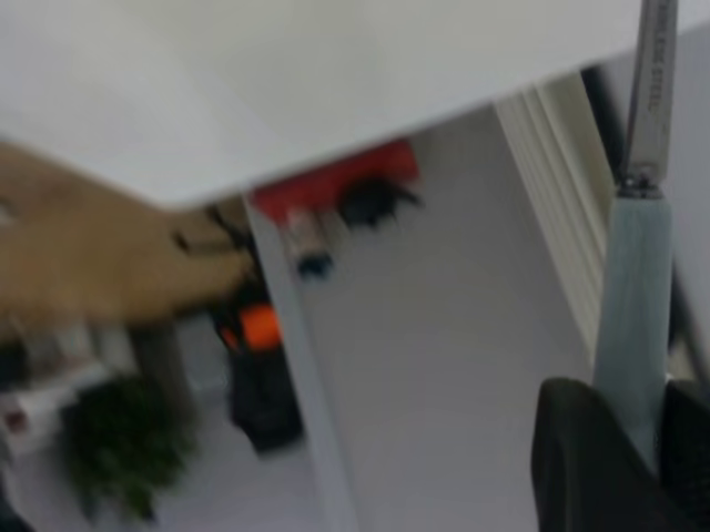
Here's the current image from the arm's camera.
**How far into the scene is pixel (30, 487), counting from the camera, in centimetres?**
Somewhere near 375.0 centimetres.

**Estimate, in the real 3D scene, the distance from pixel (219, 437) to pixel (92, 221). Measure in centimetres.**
It comes to 198.2 centimetres.

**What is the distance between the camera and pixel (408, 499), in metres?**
Estimated at 1.681 metres.

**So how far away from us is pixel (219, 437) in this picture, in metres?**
Somewhere near 4.077 metres.

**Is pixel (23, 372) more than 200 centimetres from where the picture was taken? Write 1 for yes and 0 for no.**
1

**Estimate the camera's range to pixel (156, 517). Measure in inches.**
Somewhere near 164.0 inches.

